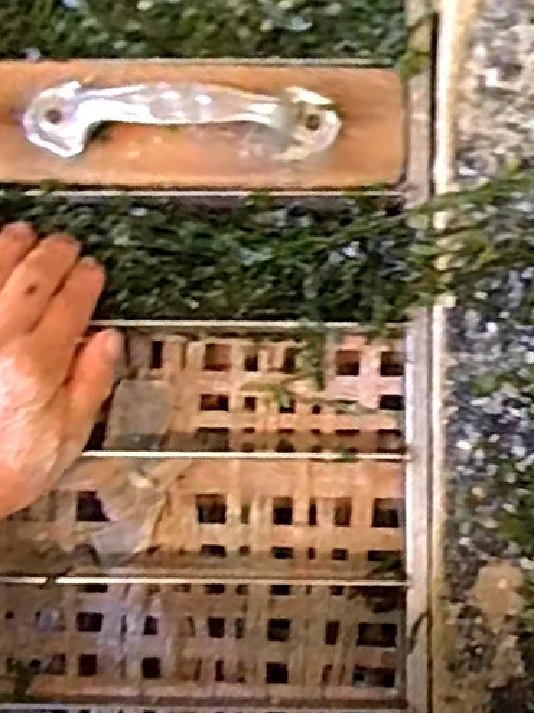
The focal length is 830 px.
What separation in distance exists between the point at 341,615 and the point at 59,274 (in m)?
0.22

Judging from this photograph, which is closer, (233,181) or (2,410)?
(2,410)

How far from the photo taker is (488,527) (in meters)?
0.39

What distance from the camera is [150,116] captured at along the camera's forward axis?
1.308 ft

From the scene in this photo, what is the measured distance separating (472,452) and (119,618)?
20.0 cm

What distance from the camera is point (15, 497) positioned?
374mm

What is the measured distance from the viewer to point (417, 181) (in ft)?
1.37

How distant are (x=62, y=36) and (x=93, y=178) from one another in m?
0.08

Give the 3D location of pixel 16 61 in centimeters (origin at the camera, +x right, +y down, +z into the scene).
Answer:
(-12.0, -13.8, 43.0)

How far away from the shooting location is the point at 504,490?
0.39 meters

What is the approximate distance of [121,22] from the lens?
0.45 metres

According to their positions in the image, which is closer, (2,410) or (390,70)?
(2,410)

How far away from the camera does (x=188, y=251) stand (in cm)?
42.8

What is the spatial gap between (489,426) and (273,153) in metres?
0.17

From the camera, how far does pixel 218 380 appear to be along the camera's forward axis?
436 millimetres

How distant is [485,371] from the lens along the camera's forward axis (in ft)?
1.30

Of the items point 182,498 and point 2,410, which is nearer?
point 2,410

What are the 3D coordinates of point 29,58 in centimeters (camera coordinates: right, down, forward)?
(-11.4, -13.9, 43.2)

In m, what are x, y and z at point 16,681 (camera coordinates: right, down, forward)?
(-0.131, 0.170, 0.413)

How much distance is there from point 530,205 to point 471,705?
0.780 feet

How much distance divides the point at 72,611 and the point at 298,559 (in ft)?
0.40
